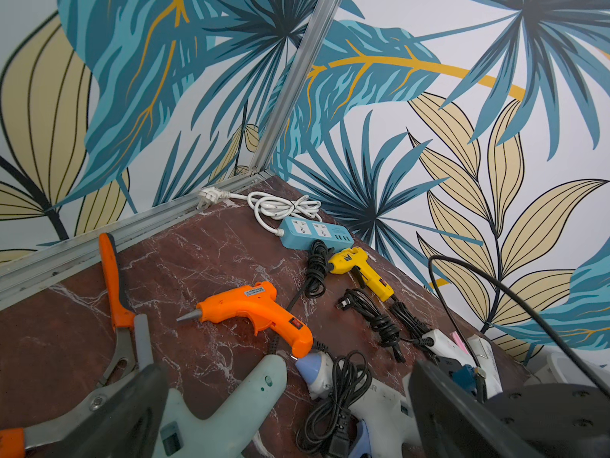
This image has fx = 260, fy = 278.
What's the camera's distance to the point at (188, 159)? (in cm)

About 43.3cm.

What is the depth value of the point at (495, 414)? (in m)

About 0.147m.

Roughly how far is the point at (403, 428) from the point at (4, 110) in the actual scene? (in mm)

About 460mm.

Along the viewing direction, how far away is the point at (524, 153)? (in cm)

About 50.4cm.

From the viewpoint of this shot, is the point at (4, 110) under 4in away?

No.

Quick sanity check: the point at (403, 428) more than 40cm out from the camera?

No.

